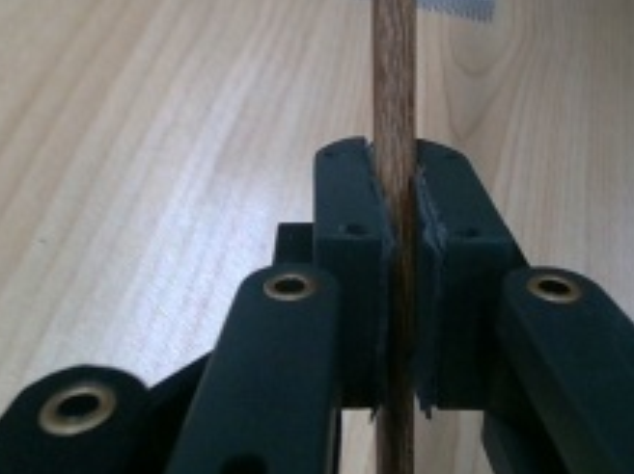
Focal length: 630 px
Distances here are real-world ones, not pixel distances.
The vector from pixel (288, 108) to pixel (513, 342) has a length of 13.9 cm.
From where the picture was taken, pixel (288, 108) is about 19.7 cm away.
In camera coordinates, pixel (513, 342) has a depth of 7.2 cm.
